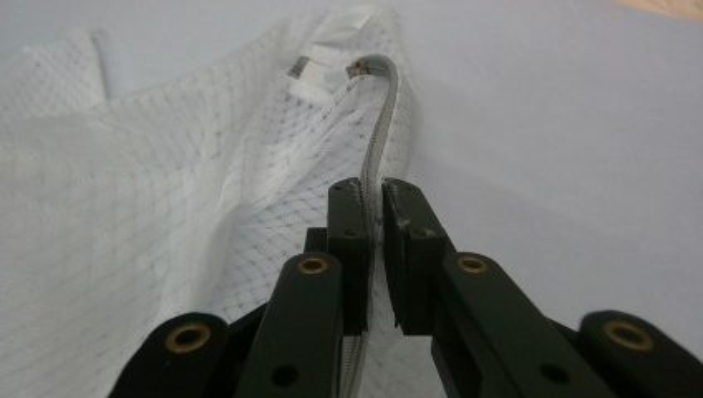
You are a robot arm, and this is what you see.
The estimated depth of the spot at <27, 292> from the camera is 169 mm.
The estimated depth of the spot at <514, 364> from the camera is 49 mm.
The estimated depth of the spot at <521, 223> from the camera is 150 mm.
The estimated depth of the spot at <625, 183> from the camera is 149 mm.
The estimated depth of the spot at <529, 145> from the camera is 162 mm.
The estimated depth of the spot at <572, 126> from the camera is 163 mm.
